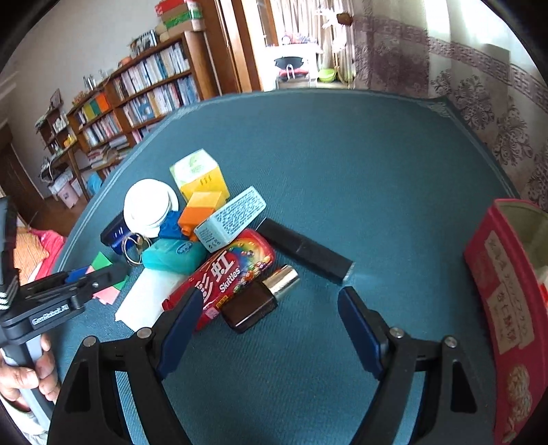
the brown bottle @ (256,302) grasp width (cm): 2.3
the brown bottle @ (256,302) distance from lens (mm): 128
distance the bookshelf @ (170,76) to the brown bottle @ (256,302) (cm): 145.5
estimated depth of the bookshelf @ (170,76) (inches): 36.9
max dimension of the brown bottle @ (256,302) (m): 0.056
